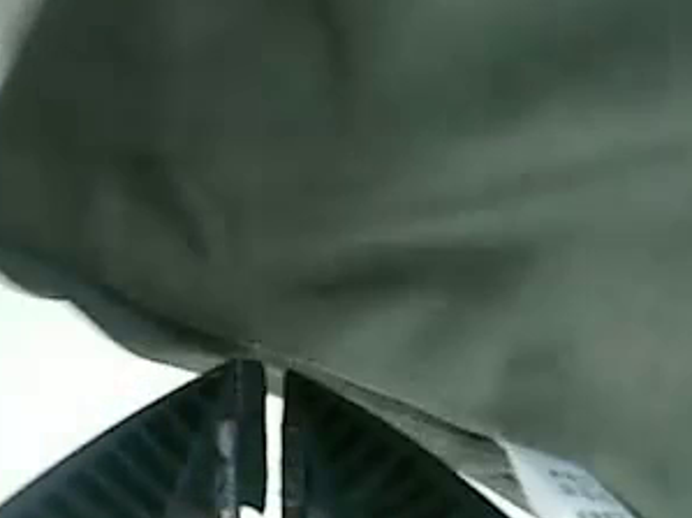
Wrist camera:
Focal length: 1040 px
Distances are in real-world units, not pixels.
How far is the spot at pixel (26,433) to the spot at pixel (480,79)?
10.1 cm
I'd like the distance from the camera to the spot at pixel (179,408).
12.2 cm
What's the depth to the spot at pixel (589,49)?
14.8 cm
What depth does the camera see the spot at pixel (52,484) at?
10.6 cm
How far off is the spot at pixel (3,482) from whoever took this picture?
18.8 cm
